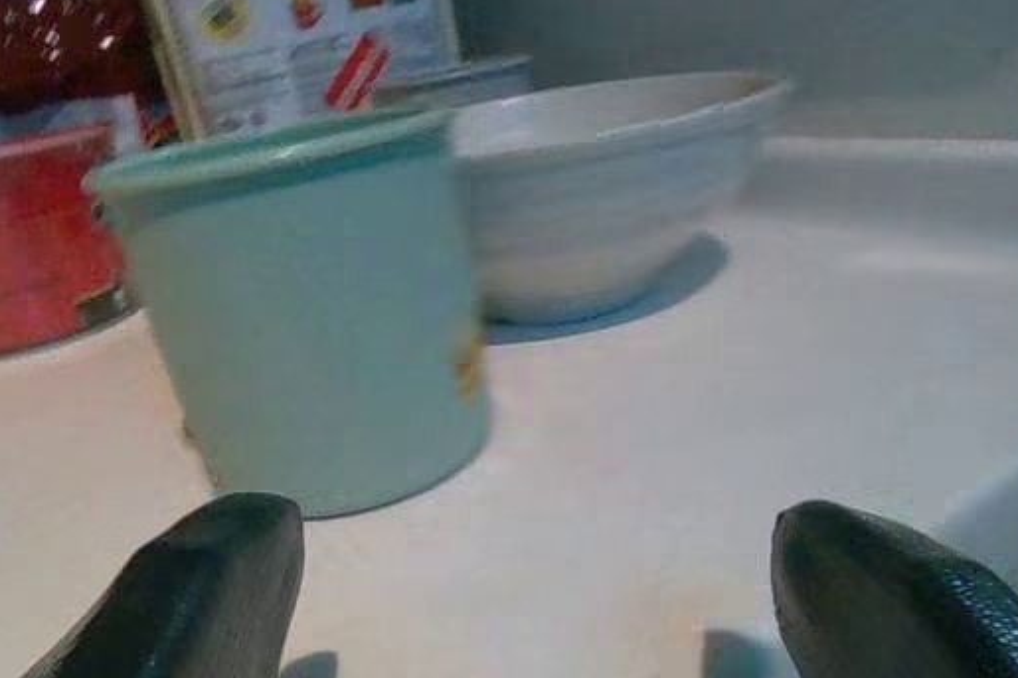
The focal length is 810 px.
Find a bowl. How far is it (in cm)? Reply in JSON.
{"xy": [592, 180], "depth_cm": 22.6}
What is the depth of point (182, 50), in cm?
39.7
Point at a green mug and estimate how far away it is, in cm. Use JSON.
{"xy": [301, 271], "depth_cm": 16.4}
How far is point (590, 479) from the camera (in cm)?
19.0
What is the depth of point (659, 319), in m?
0.275
